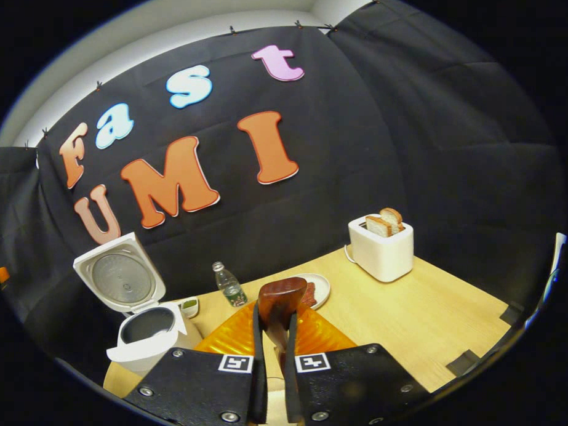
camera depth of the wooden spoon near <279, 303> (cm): 10.4
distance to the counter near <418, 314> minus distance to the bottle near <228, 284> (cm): -20.0
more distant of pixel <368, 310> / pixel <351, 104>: pixel <351, 104>
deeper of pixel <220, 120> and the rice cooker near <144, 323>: pixel <220, 120>
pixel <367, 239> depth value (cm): 51.3
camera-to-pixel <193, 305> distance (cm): 65.3
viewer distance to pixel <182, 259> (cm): 73.2
